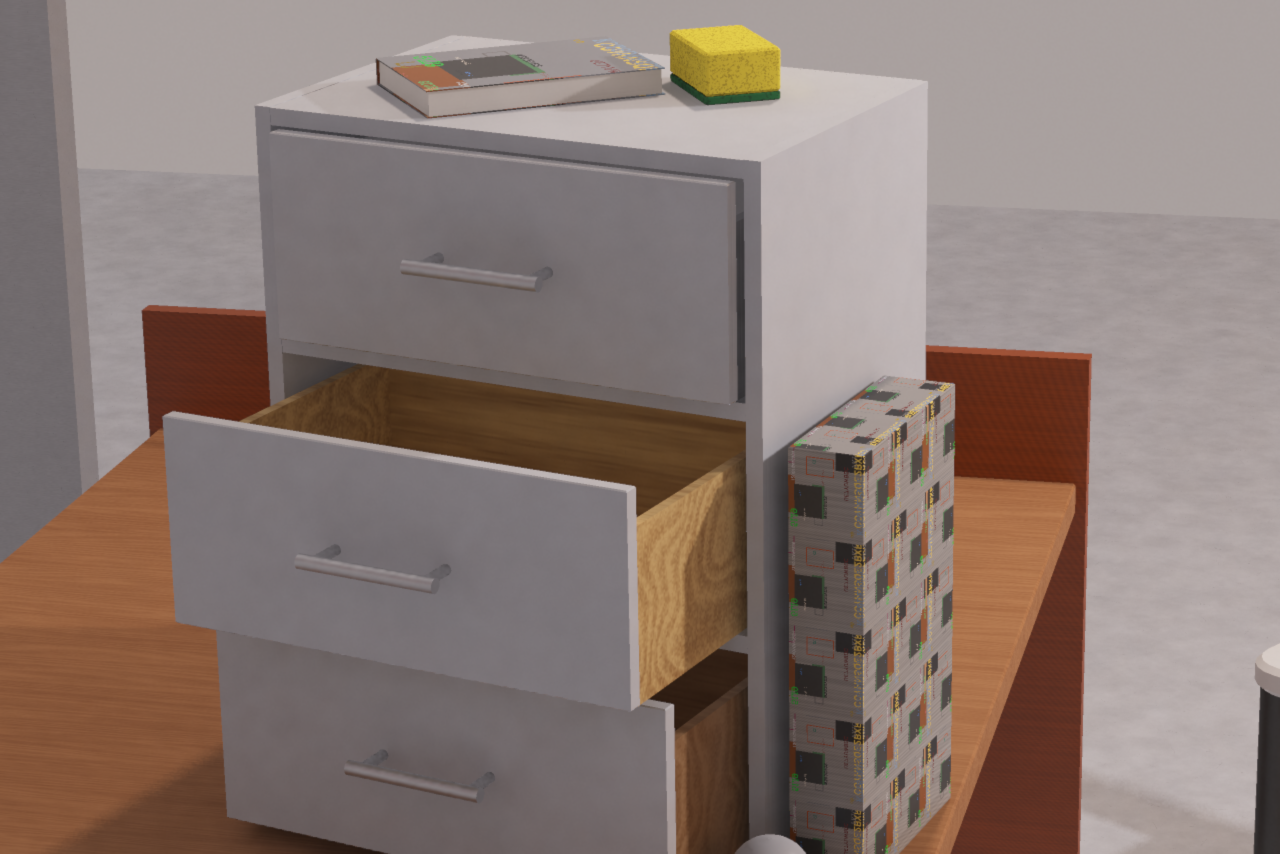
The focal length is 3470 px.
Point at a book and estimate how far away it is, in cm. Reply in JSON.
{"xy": [518, 76], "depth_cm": 246.4}
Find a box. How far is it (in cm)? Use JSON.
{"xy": [871, 619], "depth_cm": 238.0}
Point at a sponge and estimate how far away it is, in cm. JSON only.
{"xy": [725, 65], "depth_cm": 244.9}
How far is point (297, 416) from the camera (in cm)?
252.9
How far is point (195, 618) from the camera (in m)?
2.436
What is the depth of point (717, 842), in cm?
242.5
